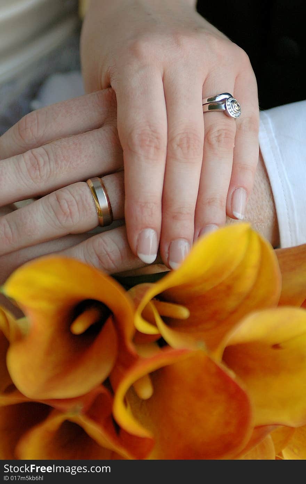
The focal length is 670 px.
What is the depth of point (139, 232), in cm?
36.1
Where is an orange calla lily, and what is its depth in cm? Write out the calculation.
Position in the image: (214, 288)
Endpoints: (144, 333), (271, 247)
Apparent span = √((271 - 144)² + (333 - 247)²) = 153 px
Physical span ≈ 5.8 cm
Depth = focal length · physical span / apparent span = 670 · 5.8 / 153 = 25.4 cm
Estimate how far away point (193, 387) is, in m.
0.25
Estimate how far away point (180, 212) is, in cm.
36.6
